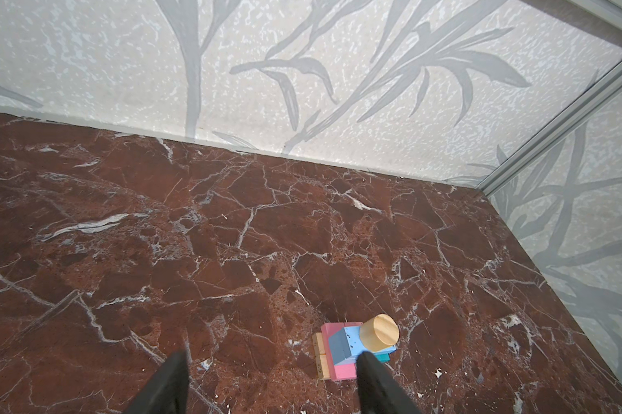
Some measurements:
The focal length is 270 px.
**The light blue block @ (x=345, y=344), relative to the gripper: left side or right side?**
Looks like right.

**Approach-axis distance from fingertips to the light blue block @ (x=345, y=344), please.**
I'd say 15.1 centimeters.

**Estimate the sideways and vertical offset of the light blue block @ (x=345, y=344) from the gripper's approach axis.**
The gripper should go 8.1 centimeters to the right and 17.4 centimeters down.

